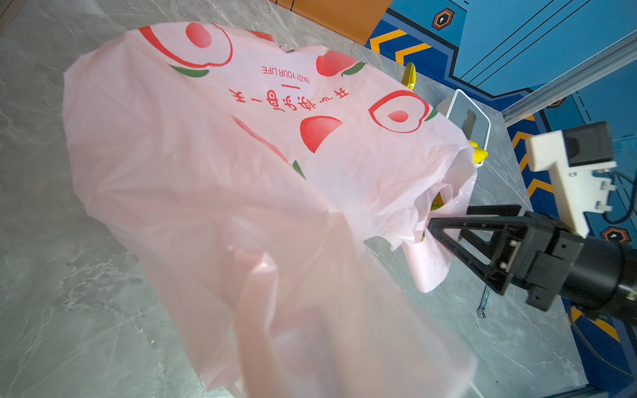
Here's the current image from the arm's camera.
quick check: the surface at column 103, row 292 or the surface at column 212, row 71 closer to cam?
The surface at column 212, row 71.

Figure out whether the surface at column 444, row 42 or the surface at column 51, row 222 is nearer the camera.
The surface at column 51, row 222.

For this image, is the camera closer to the surface at column 420, row 13 or not, when compared with the surface at column 499, row 110?
Yes.

the depth at the surface at column 169, row 370? Round it.
Approximately 9 inches.

